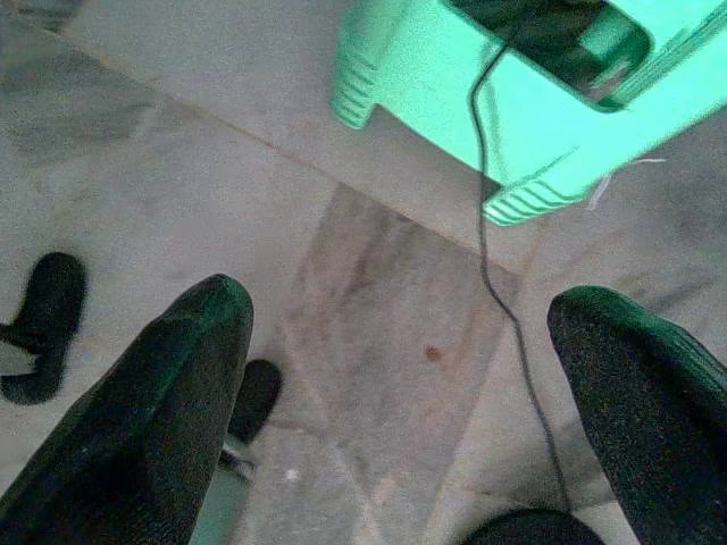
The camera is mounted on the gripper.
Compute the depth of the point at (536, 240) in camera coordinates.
Approx. 73.1 cm.
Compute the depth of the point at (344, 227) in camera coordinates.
Approx. 68.9 cm.
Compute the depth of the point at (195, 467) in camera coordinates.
Approx. 7.2 cm.
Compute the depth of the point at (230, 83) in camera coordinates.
Approx. 67.3 cm.
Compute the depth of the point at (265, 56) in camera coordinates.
Approx. 68.3 cm.
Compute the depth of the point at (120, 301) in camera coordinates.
Approx. 63.7 cm.
